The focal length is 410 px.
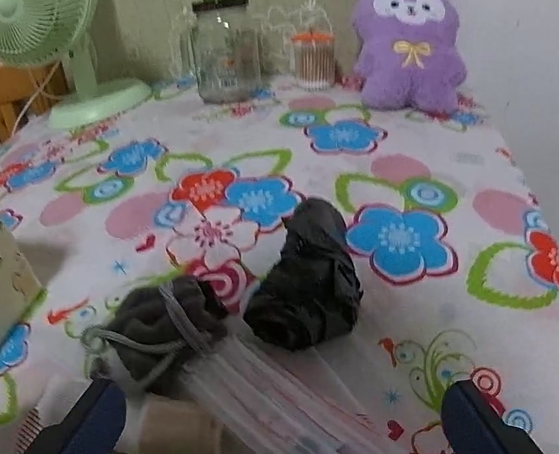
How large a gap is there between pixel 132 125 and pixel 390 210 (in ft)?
1.170

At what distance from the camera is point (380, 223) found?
28.4 centimetres

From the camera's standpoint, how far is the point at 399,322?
21.0cm

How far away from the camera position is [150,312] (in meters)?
0.188

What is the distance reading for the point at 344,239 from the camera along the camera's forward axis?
0.768ft

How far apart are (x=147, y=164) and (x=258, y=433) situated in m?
0.311

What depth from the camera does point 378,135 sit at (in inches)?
16.05

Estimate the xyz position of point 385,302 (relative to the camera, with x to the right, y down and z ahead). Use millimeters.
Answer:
(60, 42, 224)

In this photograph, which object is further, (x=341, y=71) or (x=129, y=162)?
(x=341, y=71)

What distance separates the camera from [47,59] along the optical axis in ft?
1.515

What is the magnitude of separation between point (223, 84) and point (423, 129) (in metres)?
0.253

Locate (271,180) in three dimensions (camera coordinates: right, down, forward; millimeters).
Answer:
(-6, -40, 342)

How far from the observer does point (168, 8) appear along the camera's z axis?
1.923ft

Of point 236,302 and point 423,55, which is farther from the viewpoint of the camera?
point 423,55

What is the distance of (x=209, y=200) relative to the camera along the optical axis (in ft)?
1.069

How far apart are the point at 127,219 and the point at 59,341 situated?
0.124 m

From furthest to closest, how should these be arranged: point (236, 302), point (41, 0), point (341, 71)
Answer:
point (341, 71) > point (41, 0) > point (236, 302)

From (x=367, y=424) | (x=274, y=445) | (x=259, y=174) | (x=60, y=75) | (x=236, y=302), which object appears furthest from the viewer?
(x=60, y=75)

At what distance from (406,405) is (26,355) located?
218 millimetres

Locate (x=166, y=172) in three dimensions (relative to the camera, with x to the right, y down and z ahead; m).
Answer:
(-0.106, -0.053, 0.373)

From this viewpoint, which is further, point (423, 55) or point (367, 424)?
point (423, 55)

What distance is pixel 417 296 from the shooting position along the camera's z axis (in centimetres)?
22.5

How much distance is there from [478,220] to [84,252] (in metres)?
0.298
